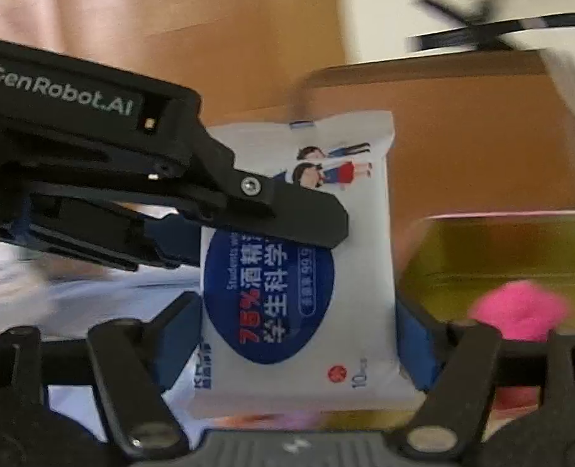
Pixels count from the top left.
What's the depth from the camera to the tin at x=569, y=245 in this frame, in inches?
About 12.7in

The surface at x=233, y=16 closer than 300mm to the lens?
Nope

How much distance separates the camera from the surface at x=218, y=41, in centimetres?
About 48.8cm

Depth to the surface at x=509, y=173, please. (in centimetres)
About 42.9cm

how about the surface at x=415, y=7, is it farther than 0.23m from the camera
Yep

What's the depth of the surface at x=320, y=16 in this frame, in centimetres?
About 45.8cm

